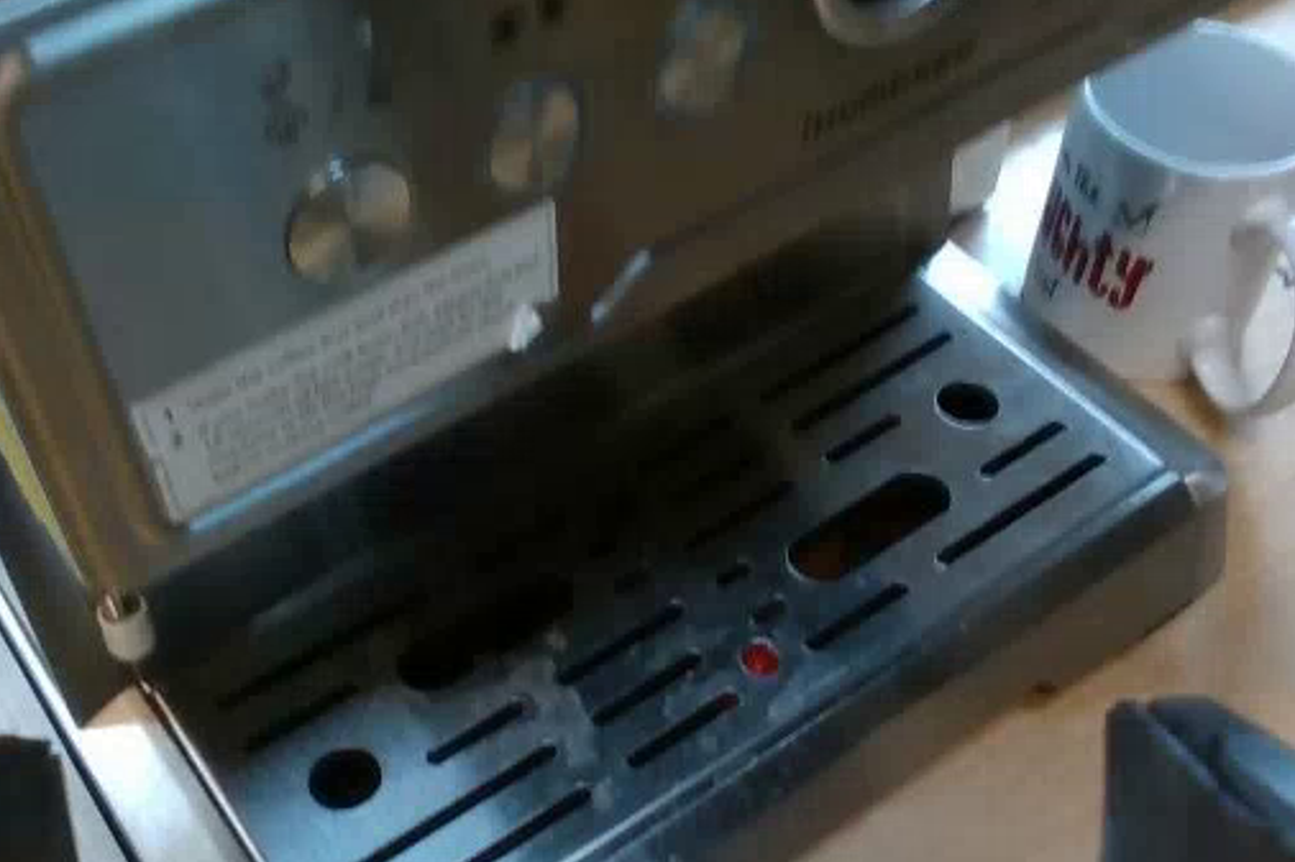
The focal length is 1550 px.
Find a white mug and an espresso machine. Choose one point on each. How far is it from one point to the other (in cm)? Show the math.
White mug: at (1175, 193), depth ≈ 49.7 cm
Espresso machine: at (484, 170), depth ≈ 21.5 cm
Gap in the image plane ≈ 21.3 cm
Depth gap = 49.7 - 21.5 = 28.2 cm
Straight-line distance = √(gap in the image plane² + depth gap²) = √(21.3² + 28.2²) = 35.3 cm
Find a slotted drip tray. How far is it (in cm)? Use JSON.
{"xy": [996, 474], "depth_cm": 46.2}
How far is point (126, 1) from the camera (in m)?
0.165
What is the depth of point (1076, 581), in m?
0.441
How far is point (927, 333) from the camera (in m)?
0.500
